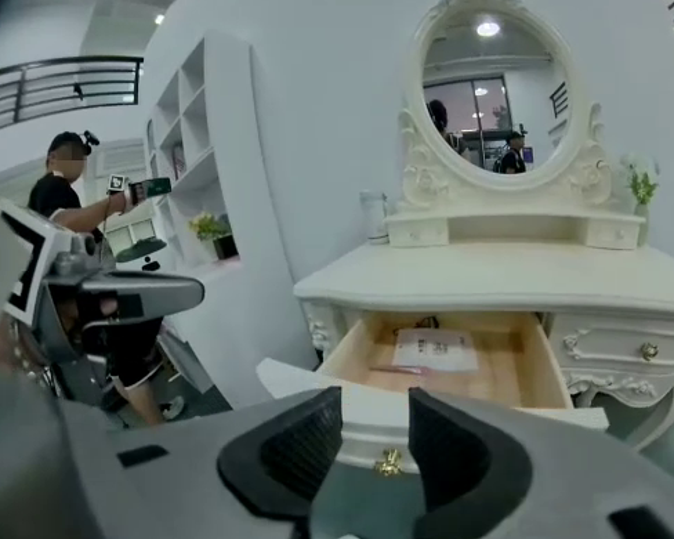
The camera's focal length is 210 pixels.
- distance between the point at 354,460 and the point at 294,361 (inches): 39.8
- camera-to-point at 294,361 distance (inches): 43.7
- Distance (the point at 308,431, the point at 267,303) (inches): 38.1
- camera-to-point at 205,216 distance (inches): 37.1
